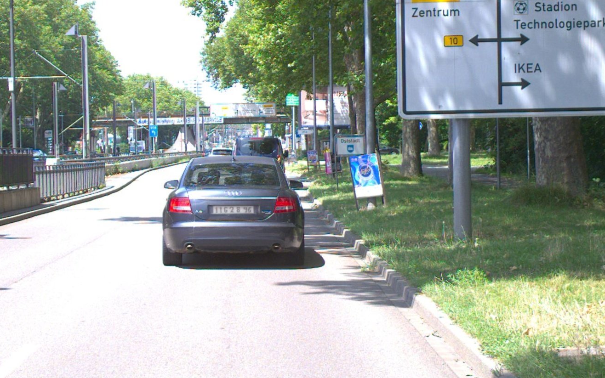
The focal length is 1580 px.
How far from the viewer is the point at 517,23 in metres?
21.9

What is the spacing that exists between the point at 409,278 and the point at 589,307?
15.7 ft

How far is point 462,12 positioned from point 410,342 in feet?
32.8

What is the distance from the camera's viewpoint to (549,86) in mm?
21853

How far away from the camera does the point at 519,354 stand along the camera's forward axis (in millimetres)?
10583

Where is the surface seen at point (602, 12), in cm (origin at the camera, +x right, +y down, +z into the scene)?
(413, -242, 2179)

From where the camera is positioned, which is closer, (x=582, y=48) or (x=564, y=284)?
(x=564, y=284)

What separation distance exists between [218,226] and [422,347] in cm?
704

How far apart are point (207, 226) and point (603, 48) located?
21.1 feet

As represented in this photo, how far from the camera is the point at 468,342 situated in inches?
469

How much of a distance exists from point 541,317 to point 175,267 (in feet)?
27.3

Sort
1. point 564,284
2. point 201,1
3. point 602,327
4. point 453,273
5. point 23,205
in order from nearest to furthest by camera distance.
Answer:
point 602,327 → point 564,284 → point 453,273 → point 23,205 → point 201,1

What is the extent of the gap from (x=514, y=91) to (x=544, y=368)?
40.9ft

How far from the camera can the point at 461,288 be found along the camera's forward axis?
15100mm

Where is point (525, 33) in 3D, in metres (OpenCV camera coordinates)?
(3.09, -2.15, 21.87)

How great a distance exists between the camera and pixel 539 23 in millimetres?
21847

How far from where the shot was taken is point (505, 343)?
1110 cm

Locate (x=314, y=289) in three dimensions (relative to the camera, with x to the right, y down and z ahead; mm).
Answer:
(133, 1098, 17404)

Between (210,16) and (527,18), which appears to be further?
(210,16)

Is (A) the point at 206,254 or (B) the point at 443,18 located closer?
(A) the point at 206,254

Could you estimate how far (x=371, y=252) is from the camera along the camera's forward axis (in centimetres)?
2263

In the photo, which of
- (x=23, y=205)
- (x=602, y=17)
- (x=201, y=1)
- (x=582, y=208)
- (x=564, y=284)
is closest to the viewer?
(x=564, y=284)

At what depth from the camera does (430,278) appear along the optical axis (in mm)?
16704
